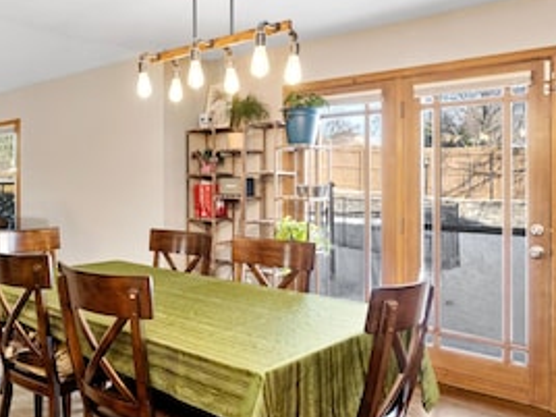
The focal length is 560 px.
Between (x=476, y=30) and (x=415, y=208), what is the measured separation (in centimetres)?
113

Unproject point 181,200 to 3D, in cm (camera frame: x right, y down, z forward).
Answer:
(-85, -7, 475)

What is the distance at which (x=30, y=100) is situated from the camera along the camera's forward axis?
228 inches

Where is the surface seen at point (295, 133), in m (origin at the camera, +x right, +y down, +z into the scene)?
(0.08, -0.52, 3.97)

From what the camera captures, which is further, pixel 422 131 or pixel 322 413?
pixel 422 131

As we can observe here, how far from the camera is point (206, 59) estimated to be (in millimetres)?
4674

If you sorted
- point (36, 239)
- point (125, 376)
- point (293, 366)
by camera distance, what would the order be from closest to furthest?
1. point (293, 366)
2. point (125, 376)
3. point (36, 239)

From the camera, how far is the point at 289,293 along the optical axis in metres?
2.72

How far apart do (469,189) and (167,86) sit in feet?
7.85

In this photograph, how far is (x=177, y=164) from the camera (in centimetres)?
466

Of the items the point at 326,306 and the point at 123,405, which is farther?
the point at 326,306

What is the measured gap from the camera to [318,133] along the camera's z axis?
168 inches

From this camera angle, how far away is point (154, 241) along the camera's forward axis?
3.53 meters

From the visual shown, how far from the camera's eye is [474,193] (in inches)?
149

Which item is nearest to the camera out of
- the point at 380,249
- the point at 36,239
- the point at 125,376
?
the point at 125,376

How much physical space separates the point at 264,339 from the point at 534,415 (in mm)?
2196

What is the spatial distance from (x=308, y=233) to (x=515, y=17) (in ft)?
5.72

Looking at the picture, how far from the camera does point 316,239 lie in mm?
4239

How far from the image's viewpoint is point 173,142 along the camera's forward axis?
181 inches

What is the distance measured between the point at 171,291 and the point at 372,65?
2.21m

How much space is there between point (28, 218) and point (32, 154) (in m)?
0.74

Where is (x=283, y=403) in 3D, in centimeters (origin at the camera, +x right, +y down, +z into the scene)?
(-1, 56, 168)

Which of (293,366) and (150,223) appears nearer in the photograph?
(293,366)
